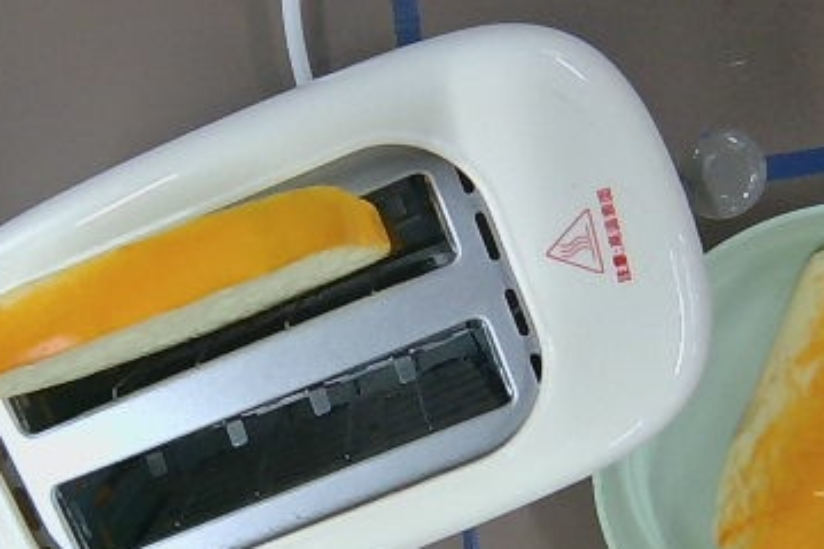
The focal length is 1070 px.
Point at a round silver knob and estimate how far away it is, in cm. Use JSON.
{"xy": [726, 171], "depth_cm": 29.5}
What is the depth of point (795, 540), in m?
0.416
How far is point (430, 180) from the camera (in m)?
0.281
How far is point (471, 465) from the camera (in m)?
0.292
